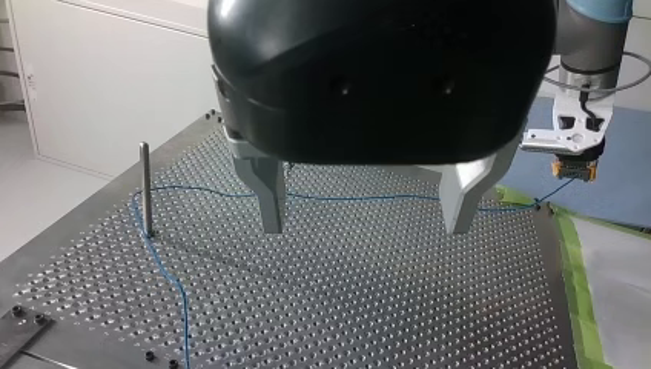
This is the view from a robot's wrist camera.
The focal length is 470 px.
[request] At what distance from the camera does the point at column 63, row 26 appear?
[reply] ~164 cm
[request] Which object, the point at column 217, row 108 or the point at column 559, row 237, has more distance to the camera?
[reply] the point at column 217, row 108
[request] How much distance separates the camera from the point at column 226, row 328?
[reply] ~60 cm
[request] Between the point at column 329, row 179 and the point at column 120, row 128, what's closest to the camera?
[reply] the point at column 329, row 179
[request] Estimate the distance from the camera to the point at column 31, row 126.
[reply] ~191 cm
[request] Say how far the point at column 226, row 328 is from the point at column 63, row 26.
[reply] ~152 cm
